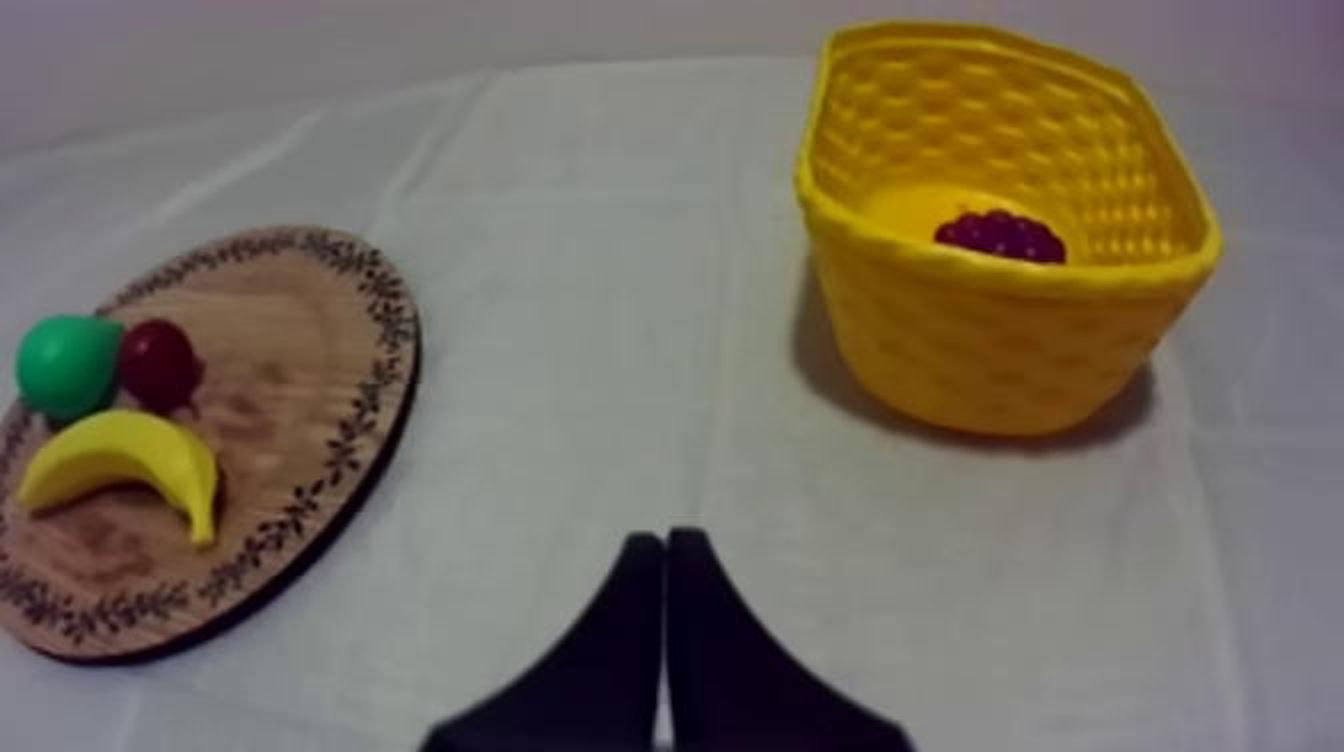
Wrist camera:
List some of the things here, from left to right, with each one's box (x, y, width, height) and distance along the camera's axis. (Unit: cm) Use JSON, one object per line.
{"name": "round wooden board", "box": [0, 228, 420, 434], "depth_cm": 38.5}
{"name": "green toy fruit", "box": [16, 316, 108, 106], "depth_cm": 33.4}
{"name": "yellow banana", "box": [18, 410, 200, 138], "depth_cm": 30.3}
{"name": "dark red toy fruit", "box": [118, 320, 82, 94], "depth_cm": 34.6}
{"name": "yellow basket", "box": [796, 24, 426, 412], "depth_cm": 43.1}

